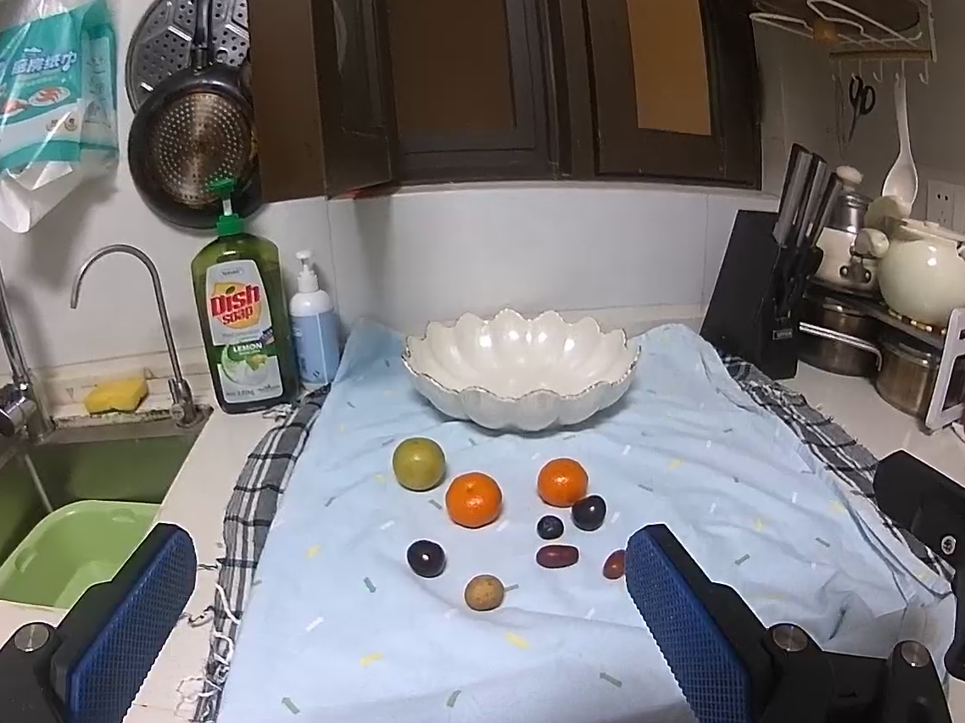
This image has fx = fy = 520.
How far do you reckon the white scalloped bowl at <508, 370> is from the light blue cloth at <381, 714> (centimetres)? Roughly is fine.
My estimate is 50 cm.
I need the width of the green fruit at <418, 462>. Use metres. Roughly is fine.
It's about 0.05 m across.
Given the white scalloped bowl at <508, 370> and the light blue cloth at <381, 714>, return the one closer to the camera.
The light blue cloth is the nearer one.
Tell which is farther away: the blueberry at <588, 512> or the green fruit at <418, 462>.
The green fruit is deeper.
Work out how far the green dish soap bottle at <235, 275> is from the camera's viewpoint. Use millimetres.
584 mm, roughly.
